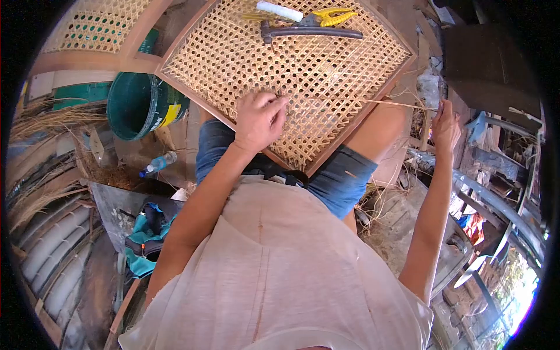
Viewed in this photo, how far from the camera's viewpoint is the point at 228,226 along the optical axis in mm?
270

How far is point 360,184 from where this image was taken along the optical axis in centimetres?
43.1

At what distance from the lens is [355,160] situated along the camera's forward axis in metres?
0.39

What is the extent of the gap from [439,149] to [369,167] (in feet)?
0.63

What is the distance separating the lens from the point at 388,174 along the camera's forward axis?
89.8 centimetres

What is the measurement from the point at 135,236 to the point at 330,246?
80.3cm

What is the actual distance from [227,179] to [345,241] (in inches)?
9.46

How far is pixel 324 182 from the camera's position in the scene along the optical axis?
42.9cm

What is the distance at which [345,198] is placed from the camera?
0.43 metres

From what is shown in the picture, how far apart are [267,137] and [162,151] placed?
820 millimetres

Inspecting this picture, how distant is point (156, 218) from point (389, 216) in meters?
1.37

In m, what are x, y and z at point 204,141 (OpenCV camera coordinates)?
(-0.231, -0.138, 0.503)

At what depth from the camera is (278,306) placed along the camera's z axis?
0.558ft

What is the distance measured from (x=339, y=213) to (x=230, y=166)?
302 mm

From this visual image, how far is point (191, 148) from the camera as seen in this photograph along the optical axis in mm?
831

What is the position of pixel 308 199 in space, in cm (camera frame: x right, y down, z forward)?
(5.3, 2.6, 33.6)

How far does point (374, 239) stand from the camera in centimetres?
105.4

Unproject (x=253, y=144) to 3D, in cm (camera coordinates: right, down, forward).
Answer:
(-5.0, -7.8, 33.1)
